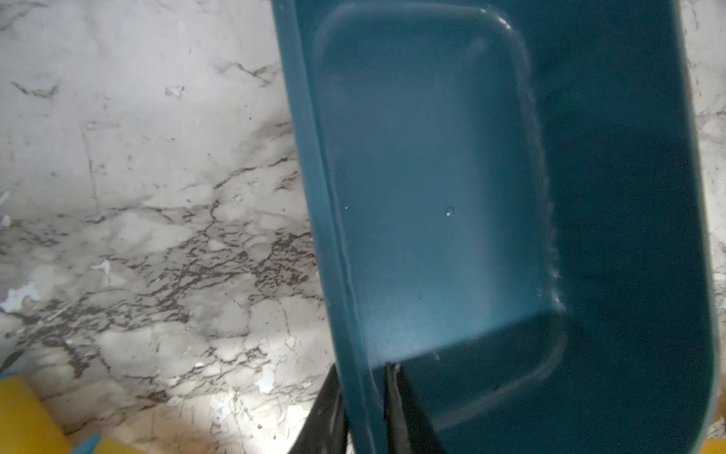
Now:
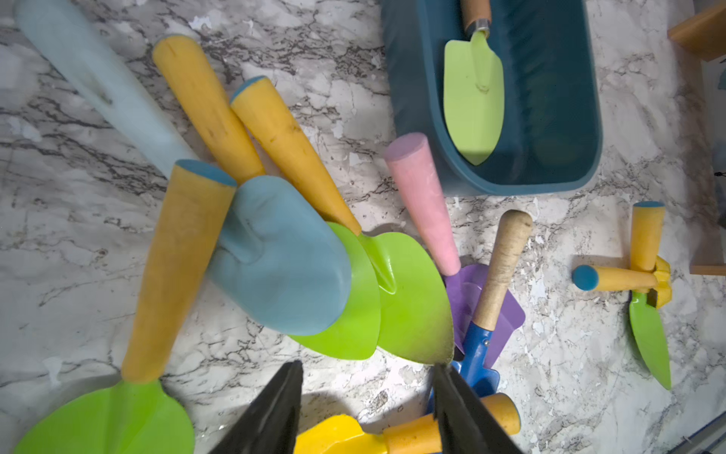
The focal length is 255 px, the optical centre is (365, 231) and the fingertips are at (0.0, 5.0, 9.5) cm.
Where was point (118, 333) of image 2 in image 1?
out of view
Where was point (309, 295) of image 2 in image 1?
out of view
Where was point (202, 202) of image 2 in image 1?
out of view
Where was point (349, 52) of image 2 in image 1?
[276, 249]
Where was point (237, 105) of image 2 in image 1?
out of view
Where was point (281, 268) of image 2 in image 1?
out of view
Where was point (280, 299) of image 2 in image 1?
out of view
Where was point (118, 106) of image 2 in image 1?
out of view
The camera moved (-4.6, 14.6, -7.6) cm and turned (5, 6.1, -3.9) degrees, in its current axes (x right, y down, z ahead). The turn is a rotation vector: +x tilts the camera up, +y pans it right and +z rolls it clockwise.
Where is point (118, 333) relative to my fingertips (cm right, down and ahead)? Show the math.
Same point in image 1: out of view, so can't triangulate
Estimated depth ~ 13.6 cm
Right of the camera ~ -13.3 cm
Down from the camera ~ 5.1 cm
Offset = (right, down, depth) - fingertips = (-13.3, 5.1, 13.6) - (0.0, 5.0, 9.5) = (-13.3, 0.1, 4.1) cm
Between the fingers? no
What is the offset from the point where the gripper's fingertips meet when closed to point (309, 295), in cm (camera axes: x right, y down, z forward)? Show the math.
Same point in image 1: out of view, so can't triangulate
Estimated depth ~ 14.4 cm
Right of the camera ~ -3.2 cm
Down from the camera ~ 3.4 cm
Offset = (right, down, depth) - fingertips = (-3.2, 3.4, 14.4) - (0.0, 5.0, 9.5) = (-3.2, -1.6, 4.9) cm
Between the fingers? no
